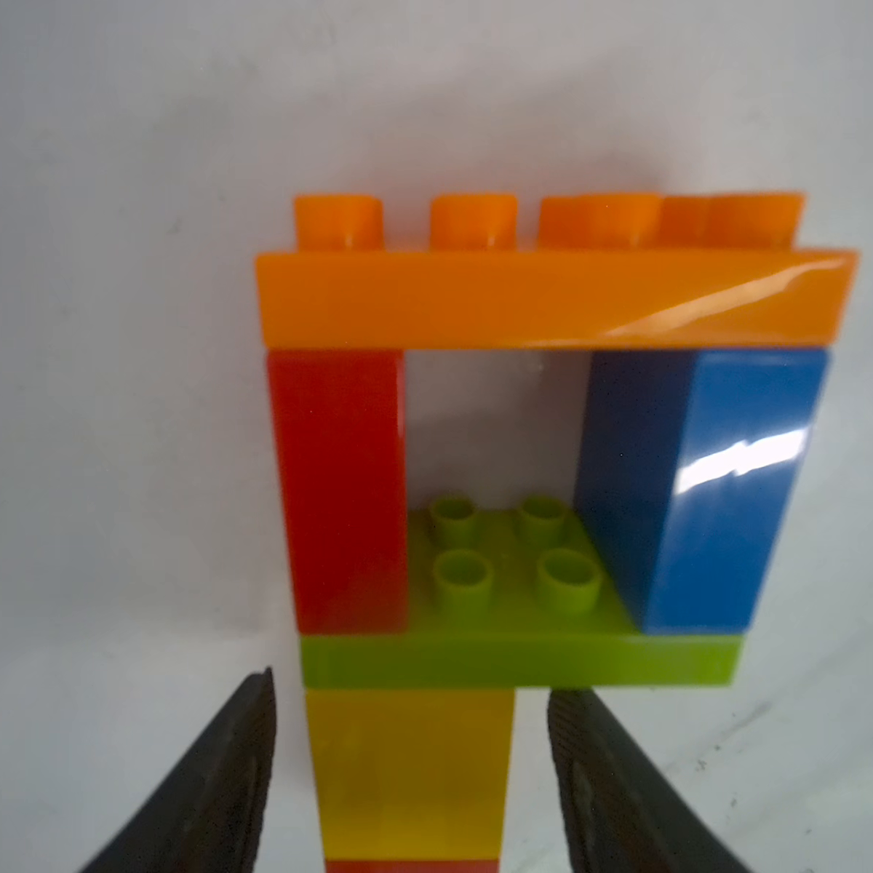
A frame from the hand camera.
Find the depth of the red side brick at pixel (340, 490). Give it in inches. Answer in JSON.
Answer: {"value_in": 2.4}
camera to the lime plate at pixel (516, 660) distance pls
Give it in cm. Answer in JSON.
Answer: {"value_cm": 6.9}
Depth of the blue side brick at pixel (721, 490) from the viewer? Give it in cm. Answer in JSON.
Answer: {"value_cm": 6.1}
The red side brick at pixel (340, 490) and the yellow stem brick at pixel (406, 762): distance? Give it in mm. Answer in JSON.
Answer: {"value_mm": 46}
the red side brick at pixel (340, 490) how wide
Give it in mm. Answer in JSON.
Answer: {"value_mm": 15}
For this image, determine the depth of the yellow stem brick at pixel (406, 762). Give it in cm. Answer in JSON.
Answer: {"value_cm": 7.7}
